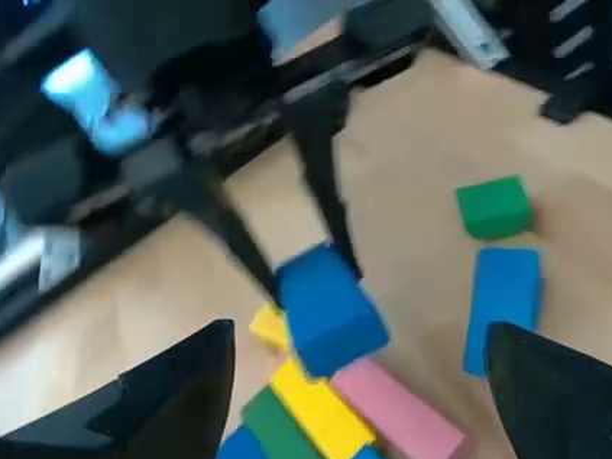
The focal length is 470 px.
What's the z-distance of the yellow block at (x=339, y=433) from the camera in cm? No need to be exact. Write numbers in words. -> twenty-three centimetres
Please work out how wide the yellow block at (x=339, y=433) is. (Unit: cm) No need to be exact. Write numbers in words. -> two centimetres
